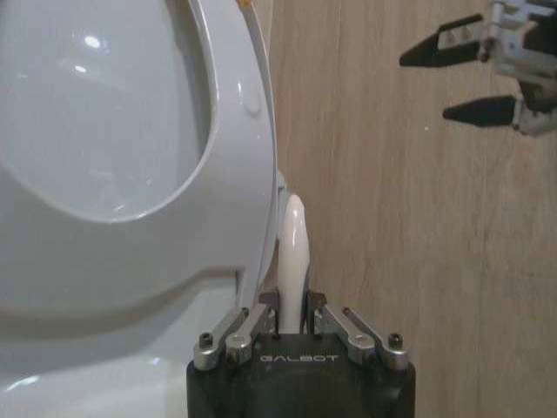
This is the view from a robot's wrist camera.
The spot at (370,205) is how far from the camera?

0.601 m.

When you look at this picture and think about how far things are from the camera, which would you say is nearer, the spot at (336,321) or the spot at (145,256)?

The spot at (336,321).

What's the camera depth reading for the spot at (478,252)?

0.466 m.

